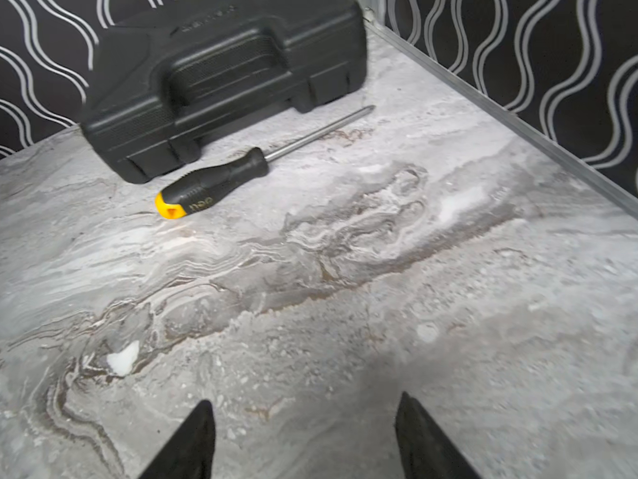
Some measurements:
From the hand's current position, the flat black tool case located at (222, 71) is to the left.
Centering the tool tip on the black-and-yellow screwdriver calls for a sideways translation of 7.8 centimeters to the left.
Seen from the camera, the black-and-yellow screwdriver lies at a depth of 23.9 centimeters.
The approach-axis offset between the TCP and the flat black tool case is 23.5 centimeters.
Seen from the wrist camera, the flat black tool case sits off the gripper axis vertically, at 8.6 centimeters up.
